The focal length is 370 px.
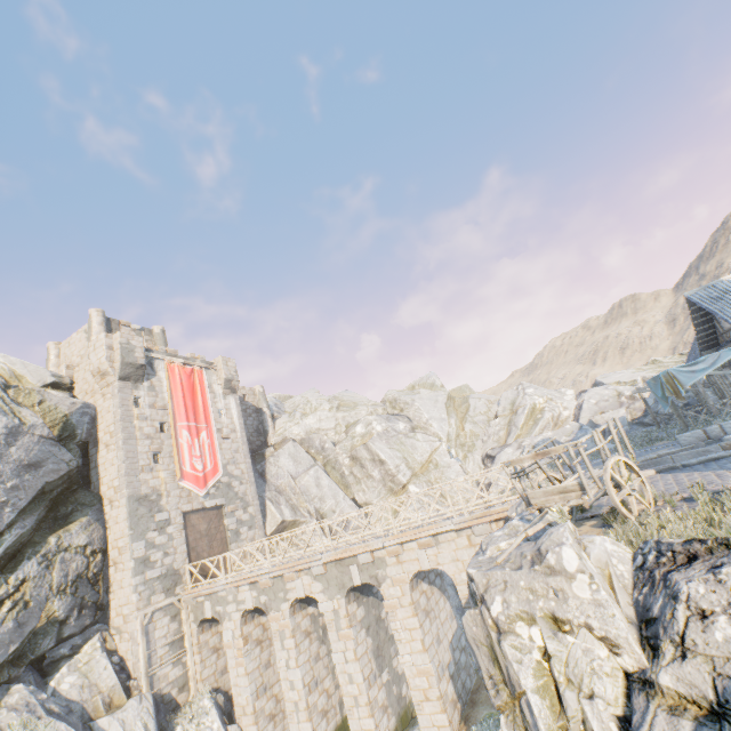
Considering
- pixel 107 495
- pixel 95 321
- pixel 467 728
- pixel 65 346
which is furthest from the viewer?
pixel 65 346

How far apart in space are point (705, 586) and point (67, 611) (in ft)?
72.1

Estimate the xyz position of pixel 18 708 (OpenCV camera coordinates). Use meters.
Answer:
(-11.97, 11.86, 12.62)

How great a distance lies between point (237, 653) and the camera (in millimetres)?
16969

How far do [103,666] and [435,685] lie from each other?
14.0 meters

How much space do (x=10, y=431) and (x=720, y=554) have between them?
22.7 metres

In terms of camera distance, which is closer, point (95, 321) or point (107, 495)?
point (107, 495)

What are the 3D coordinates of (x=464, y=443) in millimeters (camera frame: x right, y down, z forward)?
(9275, 7345, 34312)

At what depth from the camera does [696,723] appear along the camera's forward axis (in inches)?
120

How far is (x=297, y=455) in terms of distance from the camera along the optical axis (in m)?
32.2

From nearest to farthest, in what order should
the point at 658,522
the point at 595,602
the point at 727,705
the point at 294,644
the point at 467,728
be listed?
the point at 727,705 → the point at 595,602 → the point at 658,522 → the point at 467,728 → the point at 294,644

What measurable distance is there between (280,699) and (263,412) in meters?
21.3

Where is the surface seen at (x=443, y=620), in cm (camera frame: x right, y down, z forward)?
(331, 1081, 1548)

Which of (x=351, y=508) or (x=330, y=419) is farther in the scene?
(x=330, y=419)

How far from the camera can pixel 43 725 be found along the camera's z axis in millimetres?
12320

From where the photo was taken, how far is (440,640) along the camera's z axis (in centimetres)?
1455

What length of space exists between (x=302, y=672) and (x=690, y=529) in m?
16.7

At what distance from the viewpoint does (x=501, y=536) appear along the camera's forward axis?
7.25 m

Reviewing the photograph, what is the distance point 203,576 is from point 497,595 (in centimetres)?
2079

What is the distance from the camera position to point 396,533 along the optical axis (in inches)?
565

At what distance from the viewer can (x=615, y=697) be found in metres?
3.72

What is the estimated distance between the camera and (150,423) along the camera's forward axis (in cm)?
2139

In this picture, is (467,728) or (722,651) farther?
(467,728)
